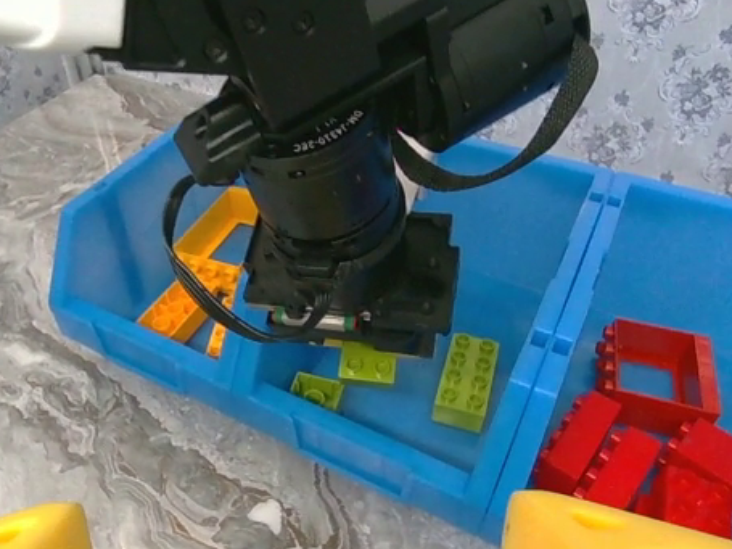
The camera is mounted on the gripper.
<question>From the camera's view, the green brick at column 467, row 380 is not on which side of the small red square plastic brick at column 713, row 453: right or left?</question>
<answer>right</answer>
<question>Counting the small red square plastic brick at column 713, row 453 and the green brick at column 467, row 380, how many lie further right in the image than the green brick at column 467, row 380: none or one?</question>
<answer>one</answer>
